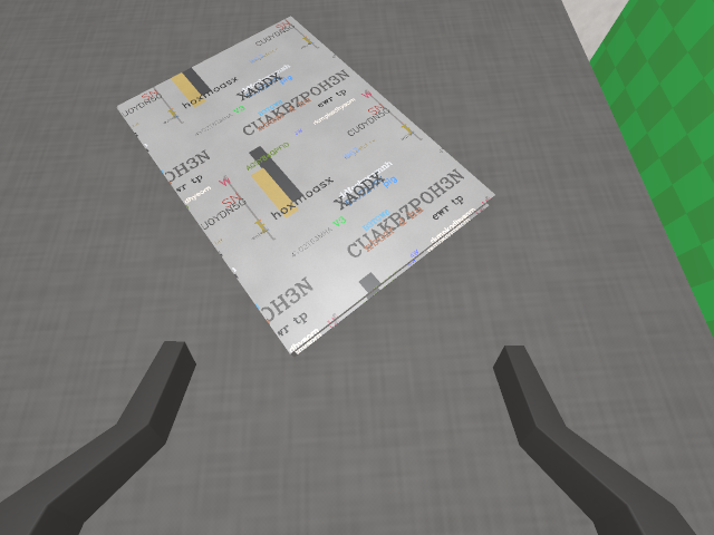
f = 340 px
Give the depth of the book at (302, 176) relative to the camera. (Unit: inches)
Roughly 8.7 in.
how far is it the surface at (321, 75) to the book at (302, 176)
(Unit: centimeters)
It comes to 9.1 cm.
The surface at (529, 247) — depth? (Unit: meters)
0.212 m, roughly.
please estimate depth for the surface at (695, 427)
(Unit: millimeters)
About 172 mm.
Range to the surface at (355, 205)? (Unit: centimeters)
Maybe 21.1 cm.
